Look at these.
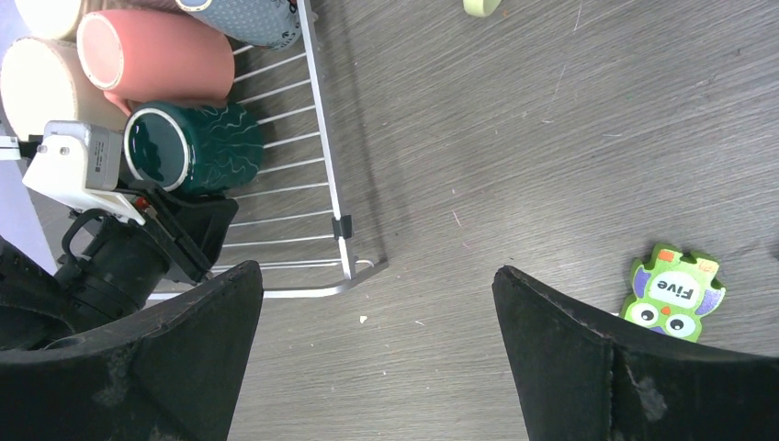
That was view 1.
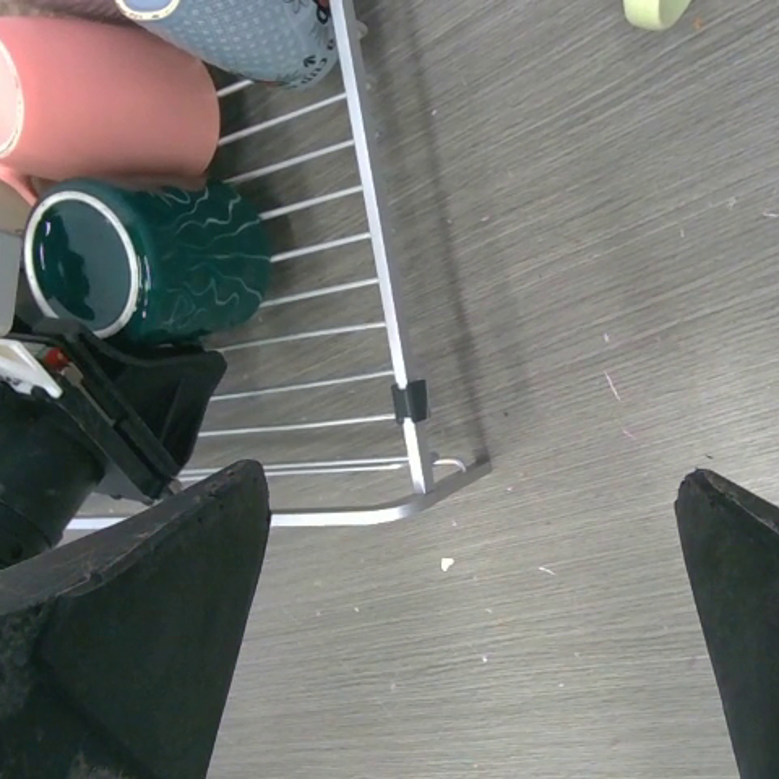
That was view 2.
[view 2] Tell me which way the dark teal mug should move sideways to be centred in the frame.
right
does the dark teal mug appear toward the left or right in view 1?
left
